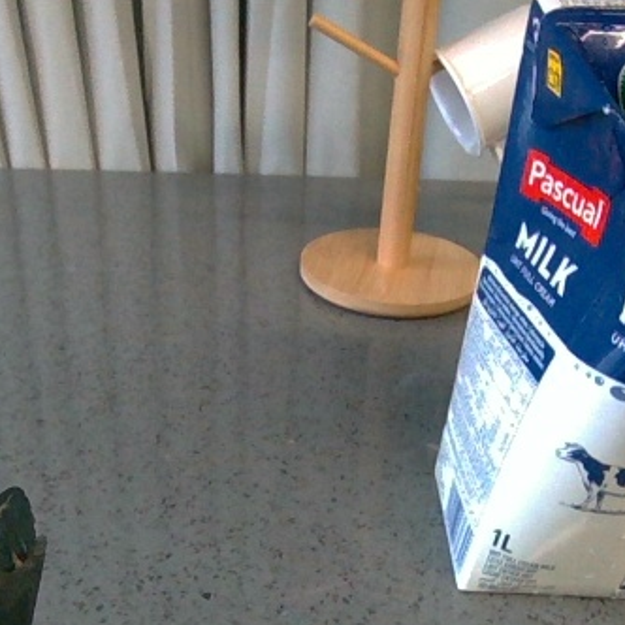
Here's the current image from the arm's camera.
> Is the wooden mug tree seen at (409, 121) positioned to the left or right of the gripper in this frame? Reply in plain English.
Right, that's it.
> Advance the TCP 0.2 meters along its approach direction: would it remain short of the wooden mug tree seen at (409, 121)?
Yes.
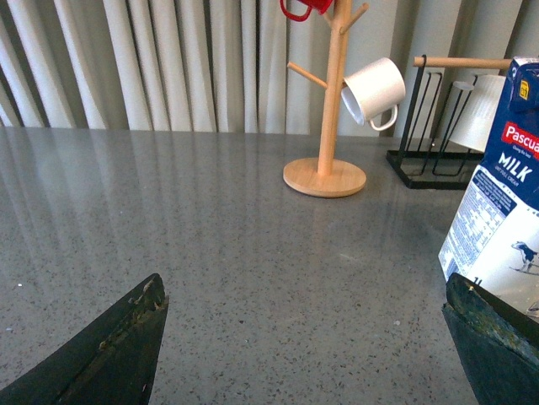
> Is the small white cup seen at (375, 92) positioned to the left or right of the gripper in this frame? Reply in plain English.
Right, that's it.
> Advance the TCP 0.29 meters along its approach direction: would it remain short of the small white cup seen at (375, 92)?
Yes.
